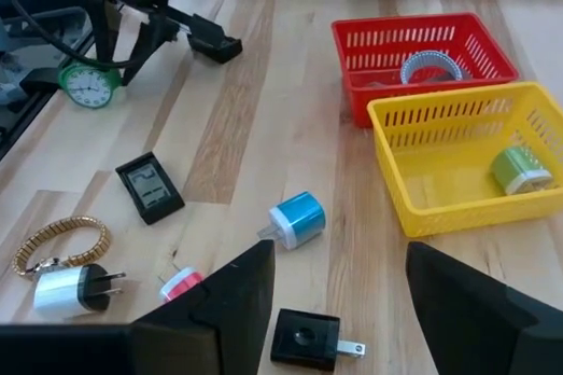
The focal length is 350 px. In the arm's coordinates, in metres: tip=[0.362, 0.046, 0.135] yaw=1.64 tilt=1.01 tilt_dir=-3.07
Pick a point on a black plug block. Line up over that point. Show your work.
Black plug block: pixel (307, 336)
Going straight down, the gripper lands at: (328, 349)
Gap right in the picture ≈ -0.012 m
Gap up in the picture ≈ 0.007 m
Picture right, in the arm's axes = (cos(yaw), sin(yaw)) = (cos(1.64), sin(1.64)) = (-0.069, 0.998)
Picture up, in the arm's axes = (-sin(yaw), cos(yaw)) = (-0.998, -0.069)
Move = gap right × picture right + gap up × picture up = -0.012 × (-0.069, 0.998) + 0.007 × (-0.998, -0.069) = (-0.006, -0.012) m
New position = tip + move = (0.362, 0.046) + (-0.006, -0.012) = (0.356, 0.034) m
Length of the move = √((-0.006)² + (-0.012)²) = 0.013 m
Lined up already (within 0.02 m)? 0.013 < 0.02, so yes
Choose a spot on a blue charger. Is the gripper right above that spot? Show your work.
Blue charger: pixel (298, 219)
Going straight down, the gripper lands at: (328, 349)
Gap right in the picture ≈ -0.019 m
Gap up in the picture ≈ 0.090 m
Picture right, in the arm's axes = (cos(yaw), sin(yaw)) = (cos(1.64), sin(1.64)) = (-0.069, 0.998)
Picture up, in the arm's axes = (-sin(yaw), cos(yaw)) = (-0.998, -0.069)
Move = gap right × picture right + gap up × picture up = -0.019 × (-0.069, 0.998) + 0.090 × (-0.998, -0.069) = (-0.089, -0.025) m
New position = tip + move = (0.362, 0.046) + (-0.089, -0.025) = (0.273, 0.021) m
Length of the move = √((-0.089)² + (-0.025)²) = 0.092 m
Lined up (within 0.02 m)? 0.092 ≥ 0.02, so no
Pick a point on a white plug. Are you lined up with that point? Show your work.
White plug: pixel (69, 286)
Going straight down, the gripper lands at: (328, 349)
Gap right in the picture ≈ -0.171 m
Gap up in the picture ≈ 0.040 m
Picture right, in the arm's axes = (cos(yaw), sin(yaw)) = (cos(1.64), sin(1.64)) = (-0.069, 0.998)
Picture up, in the arm's axes = (-sin(yaw), cos(yaw)) = (-0.998, -0.069)
Move = gap right × picture right + gap up × picture up = -0.171 × (-0.069, 0.998) + 0.040 × (-0.998, -0.069) = (-0.028, -0.173) m
New position = tip + move = (0.362, 0.046) + (-0.028, -0.173) = (0.334, -0.127) m
Length of the move = √((-0.028)² + (-0.173)²) = 0.175 m
Lined up (within 0.02 m)? 0.175 ≥ 0.02, so no
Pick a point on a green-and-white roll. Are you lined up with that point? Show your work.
Green-and-white roll: pixel (521, 170)
Going straight down, the gripper lands at: (328, 349)
Gap right in the picture ≈ 0.158 m
Gap up in the picture ≈ 0.130 m
Picture right, in the arm's axes = (cos(yaw), sin(yaw)) = (cos(1.64), sin(1.64)) = (-0.069, 0.998)
Picture up, in the arm's axes = (-sin(yaw), cos(yaw)) = (-0.998, -0.069)
Move = gap right × picture right + gap up × picture up = 0.158 × (-0.069, 0.998) + 0.130 × (-0.998, -0.069) = (-0.141, 0.149) m
New position = tip + move = (0.362, 0.046) + (-0.141, 0.149) = (0.221, 0.195) m
Length of the move = √((-0.141)² + 0.149²) = 0.205 m
Lined up (within 0.02 m)? 0.205 ≥ 0.02, so no
